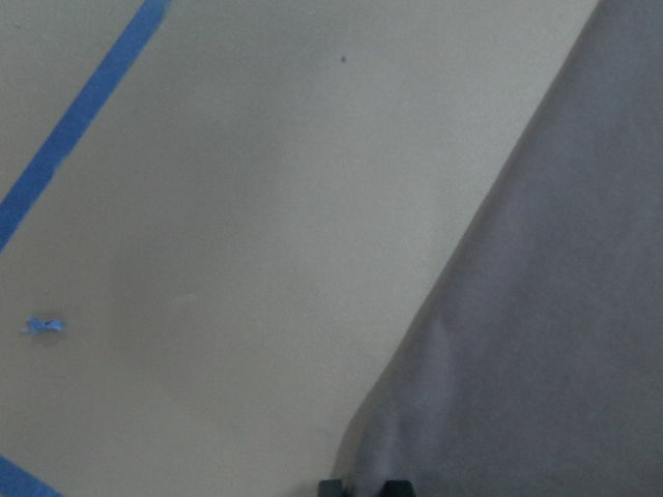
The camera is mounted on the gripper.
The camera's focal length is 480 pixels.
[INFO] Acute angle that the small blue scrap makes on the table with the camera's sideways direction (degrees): 0
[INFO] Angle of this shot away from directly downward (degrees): 9
